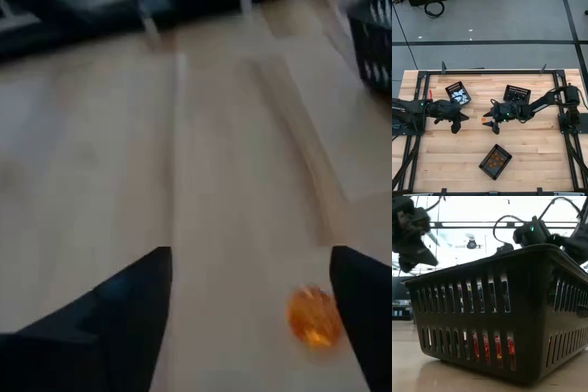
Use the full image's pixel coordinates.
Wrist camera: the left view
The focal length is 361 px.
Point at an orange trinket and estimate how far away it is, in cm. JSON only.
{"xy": [314, 315], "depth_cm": 14.8}
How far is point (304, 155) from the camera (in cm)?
21.6
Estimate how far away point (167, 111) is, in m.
0.28
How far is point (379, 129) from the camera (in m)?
0.22
